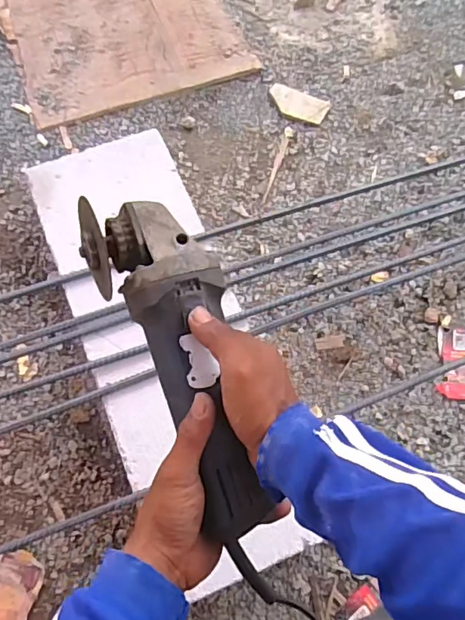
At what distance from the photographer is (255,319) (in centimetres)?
74.6

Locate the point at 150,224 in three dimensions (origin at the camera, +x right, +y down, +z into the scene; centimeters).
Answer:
(-6.0, -6.2, 37.7)

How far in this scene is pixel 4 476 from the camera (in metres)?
0.67

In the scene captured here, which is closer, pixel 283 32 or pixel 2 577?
pixel 2 577

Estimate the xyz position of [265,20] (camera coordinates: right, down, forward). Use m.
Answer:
(0.063, -0.539, 0.980)

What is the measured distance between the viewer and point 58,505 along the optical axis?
65.8 cm

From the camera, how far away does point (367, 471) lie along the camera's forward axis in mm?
292

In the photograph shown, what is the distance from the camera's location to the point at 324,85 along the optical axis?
0.92 meters

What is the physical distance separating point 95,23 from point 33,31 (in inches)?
4.37

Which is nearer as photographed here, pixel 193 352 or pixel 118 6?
pixel 193 352

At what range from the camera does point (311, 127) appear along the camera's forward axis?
0.89m

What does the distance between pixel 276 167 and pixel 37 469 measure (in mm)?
587

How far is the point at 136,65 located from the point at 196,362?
72.3 cm

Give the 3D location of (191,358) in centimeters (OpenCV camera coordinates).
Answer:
(-3.0, 3.5, 37.2)

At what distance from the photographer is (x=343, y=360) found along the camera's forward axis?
73.9 centimetres

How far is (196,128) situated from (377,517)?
2.496 ft

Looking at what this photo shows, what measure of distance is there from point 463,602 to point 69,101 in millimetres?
905

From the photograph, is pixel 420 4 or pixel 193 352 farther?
pixel 420 4

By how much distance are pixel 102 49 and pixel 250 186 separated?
373 mm

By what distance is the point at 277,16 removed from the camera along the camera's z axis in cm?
98.7

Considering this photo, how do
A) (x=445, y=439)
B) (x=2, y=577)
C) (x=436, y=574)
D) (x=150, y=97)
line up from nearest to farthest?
(x=436, y=574) < (x=2, y=577) < (x=445, y=439) < (x=150, y=97)

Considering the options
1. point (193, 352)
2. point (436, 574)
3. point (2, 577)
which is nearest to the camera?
point (436, 574)

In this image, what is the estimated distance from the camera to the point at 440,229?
32.05 inches
